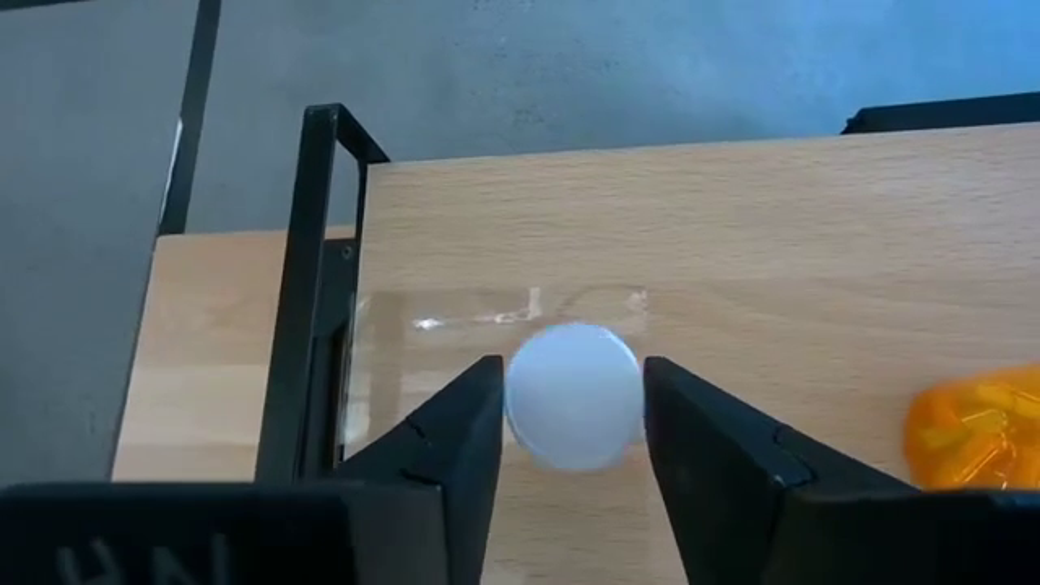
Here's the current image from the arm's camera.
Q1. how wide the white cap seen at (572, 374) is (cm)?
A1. 2.6

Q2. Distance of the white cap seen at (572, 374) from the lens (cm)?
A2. 9.8

